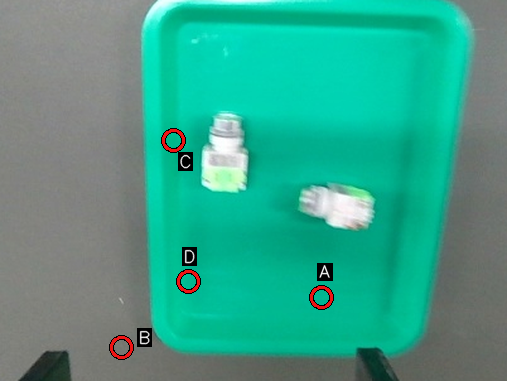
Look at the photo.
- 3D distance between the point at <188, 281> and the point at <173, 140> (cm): 14.4
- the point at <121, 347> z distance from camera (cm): 50.9
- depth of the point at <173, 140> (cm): 43.4
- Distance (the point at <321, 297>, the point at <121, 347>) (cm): 21.5
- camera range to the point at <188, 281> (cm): 48.5
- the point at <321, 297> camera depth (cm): 49.4
